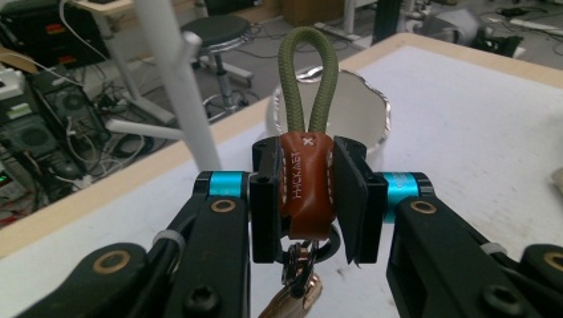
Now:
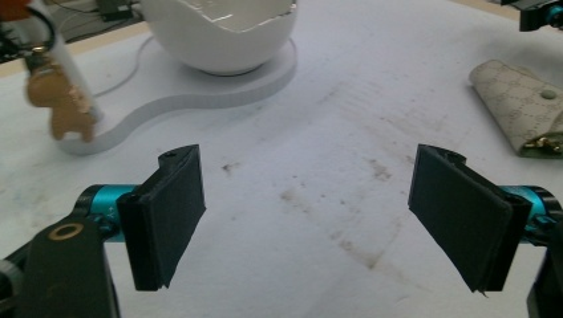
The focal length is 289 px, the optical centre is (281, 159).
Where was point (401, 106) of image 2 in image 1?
[485, 208]
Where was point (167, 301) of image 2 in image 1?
out of view
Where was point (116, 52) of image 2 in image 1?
[231, 151]
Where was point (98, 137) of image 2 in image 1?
hidden
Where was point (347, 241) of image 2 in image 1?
out of view
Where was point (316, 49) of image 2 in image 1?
[397, 144]
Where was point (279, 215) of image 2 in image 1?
out of view
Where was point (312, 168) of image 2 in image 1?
hidden
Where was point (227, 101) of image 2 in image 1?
hidden
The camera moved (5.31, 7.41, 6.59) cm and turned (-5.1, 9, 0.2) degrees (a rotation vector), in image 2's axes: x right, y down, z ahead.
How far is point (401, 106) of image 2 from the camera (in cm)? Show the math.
In image 1: (485, 208)
Lens distortion: small
Without the rotation = (485, 208) rotated by (5.1, -9, -0.2) degrees = (422, 178)
Disparity in y = 178 - 106 = 72 px
Pixels from centre = 178 - 159 = 19 px
Depth = (focal length × move down - pixels from centre × move ahead) / disparity = (289 × 7.41 - 19 × 6.59) / 72 = (2141.49 - 125.21) / 72 = 2016.28 / 72 = 28.0 cm
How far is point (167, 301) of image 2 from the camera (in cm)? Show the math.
In image 1: out of view, so can't triangulate
Depth by eye ≈ 15.4 cm
